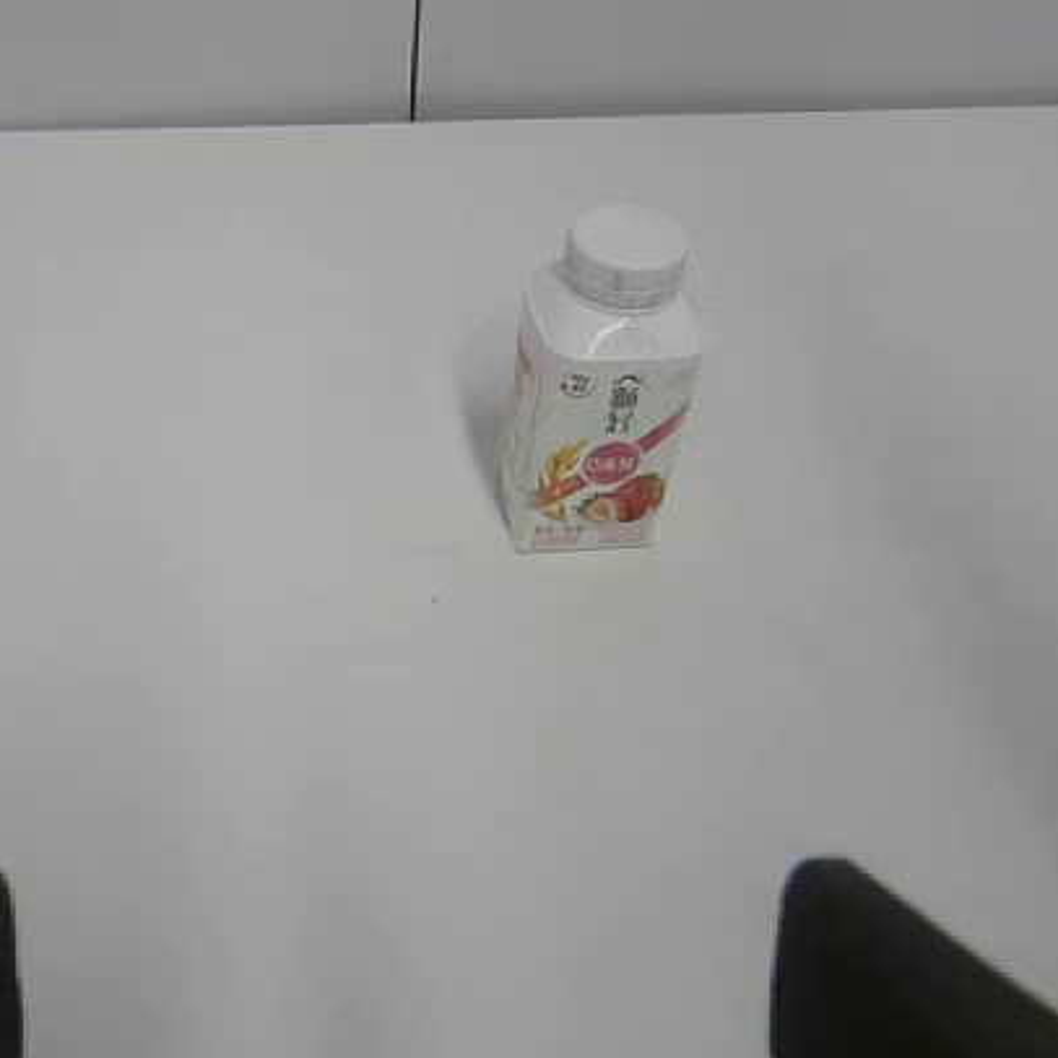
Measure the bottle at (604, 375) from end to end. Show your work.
Actual span ≈ 12.2 cm
Endpoints: (586, 548), (623, 207)
Span in pixels = √((623 - 586)² + (548 - 207)²) = 343 px
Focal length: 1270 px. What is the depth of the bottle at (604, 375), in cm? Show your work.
Depth = focal length × actual span / span in pixels = 1270 × 12.2 / 343 = 45.2 cm
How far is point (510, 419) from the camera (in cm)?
46.3
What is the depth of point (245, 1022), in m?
0.36
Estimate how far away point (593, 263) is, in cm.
40.7
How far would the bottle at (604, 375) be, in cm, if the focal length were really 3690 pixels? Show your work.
Depth = focal length × actual span / span in pixels = 3690 × 12.2 / 343 = 131.2 cm
